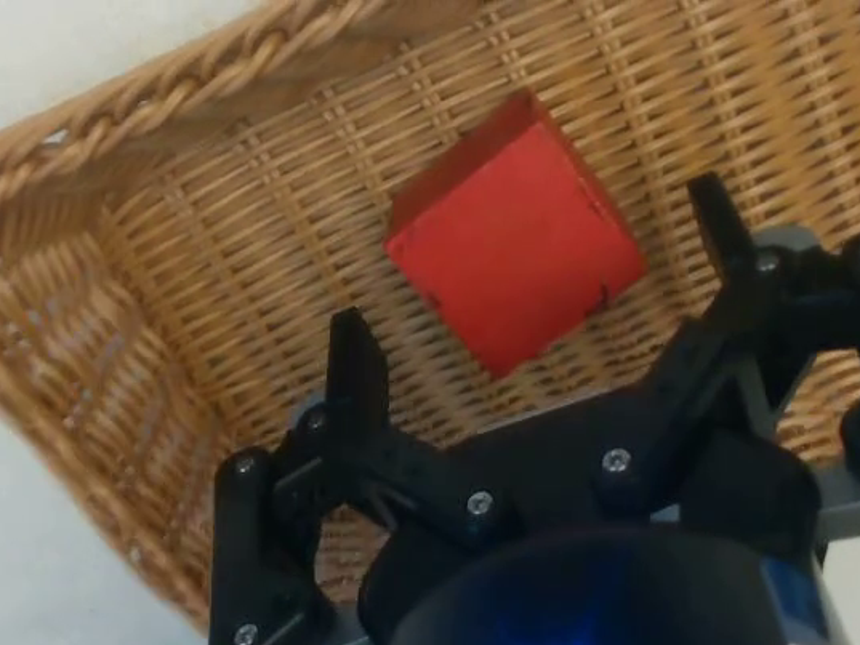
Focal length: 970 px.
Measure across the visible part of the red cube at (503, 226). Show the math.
Actual size ≈ 6.0 cm
Edges: (444, 155), (581, 320)
Size in the image = √((581 - 444)² + (320 - 155)²) = 214 px
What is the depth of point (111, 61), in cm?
28.9
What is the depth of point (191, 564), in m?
0.316
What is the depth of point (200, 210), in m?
0.297
